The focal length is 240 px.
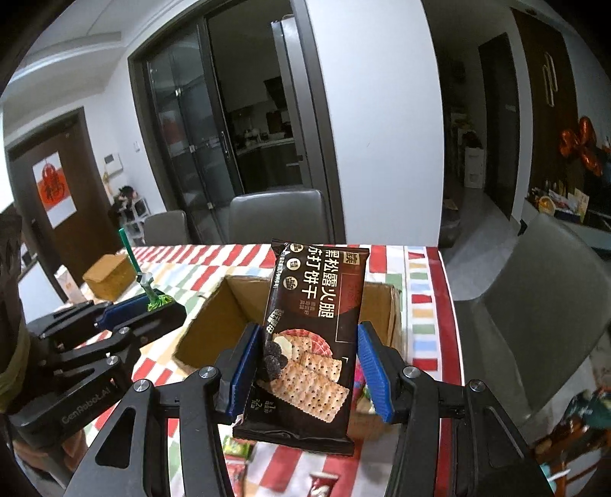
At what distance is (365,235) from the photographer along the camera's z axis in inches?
56.26

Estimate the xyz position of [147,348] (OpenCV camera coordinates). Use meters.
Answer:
(-0.362, 0.192, 0.413)

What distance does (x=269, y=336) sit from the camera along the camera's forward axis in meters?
0.113

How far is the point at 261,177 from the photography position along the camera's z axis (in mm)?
3484

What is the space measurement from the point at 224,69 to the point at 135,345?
4.173m

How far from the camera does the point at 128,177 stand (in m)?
1.725

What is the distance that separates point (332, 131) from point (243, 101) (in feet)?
9.141

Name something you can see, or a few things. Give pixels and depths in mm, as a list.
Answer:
- dark brown cracker packet (313,329): 114 mm

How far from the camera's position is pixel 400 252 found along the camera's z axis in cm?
54.2

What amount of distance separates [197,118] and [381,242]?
5.133 ft

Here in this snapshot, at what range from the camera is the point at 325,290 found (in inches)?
4.90

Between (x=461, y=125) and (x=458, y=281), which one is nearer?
(x=458, y=281)

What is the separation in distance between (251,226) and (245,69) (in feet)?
10.990

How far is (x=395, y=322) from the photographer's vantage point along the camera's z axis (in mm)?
220

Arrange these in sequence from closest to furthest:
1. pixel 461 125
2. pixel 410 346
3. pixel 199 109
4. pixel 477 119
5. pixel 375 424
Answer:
pixel 375 424 → pixel 410 346 → pixel 199 109 → pixel 477 119 → pixel 461 125

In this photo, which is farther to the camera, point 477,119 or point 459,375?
point 477,119

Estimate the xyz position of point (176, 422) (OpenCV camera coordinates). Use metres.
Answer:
(-0.215, 0.259, 0.273)

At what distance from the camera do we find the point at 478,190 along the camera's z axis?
2542mm
